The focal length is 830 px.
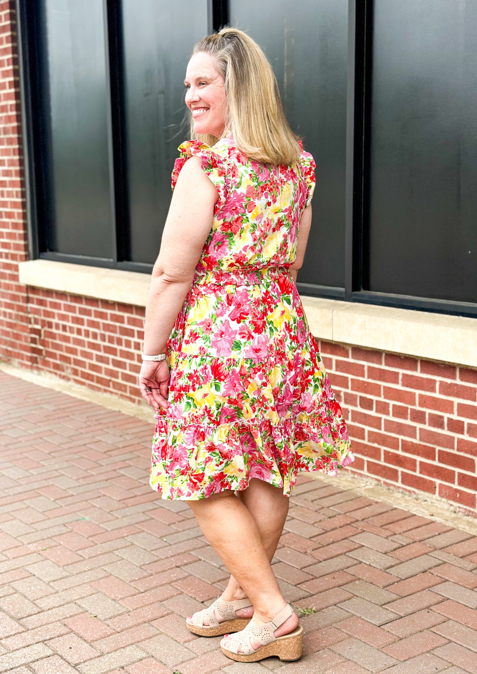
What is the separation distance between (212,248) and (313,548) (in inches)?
65.1

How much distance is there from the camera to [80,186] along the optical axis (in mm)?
6656

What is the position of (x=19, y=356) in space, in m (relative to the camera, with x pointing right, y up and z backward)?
(-1.94, -0.17, -7.38)

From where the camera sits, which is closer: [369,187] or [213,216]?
[213,216]

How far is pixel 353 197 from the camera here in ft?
14.4

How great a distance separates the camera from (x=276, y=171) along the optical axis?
9.00ft

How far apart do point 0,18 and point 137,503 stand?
181 inches

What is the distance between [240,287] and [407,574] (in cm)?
150

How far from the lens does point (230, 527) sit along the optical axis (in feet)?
9.09

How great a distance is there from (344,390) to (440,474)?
723 millimetres

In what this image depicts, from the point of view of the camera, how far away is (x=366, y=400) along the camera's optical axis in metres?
4.39

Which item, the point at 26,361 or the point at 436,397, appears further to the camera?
the point at 26,361

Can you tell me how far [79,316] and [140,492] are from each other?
2.44 m

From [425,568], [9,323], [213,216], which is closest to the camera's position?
[213,216]

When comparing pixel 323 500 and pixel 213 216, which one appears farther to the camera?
pixel 323 500

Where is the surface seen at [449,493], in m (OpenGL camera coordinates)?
(1.02, -0.76, -4.02)

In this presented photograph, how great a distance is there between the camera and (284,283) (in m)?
2.87

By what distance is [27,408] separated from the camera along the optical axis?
20.0ft

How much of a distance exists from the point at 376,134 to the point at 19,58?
148 inches

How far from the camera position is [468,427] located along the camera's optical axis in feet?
12.7

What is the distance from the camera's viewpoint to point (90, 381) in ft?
21.6

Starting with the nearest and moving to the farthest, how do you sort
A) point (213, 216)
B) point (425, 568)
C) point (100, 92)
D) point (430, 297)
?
point (213, 216)
point (425, 568)
point (430, 297)
point (100, 92)

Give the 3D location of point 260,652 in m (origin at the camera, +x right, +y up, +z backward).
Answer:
(0.08, -1.08, -2.85)
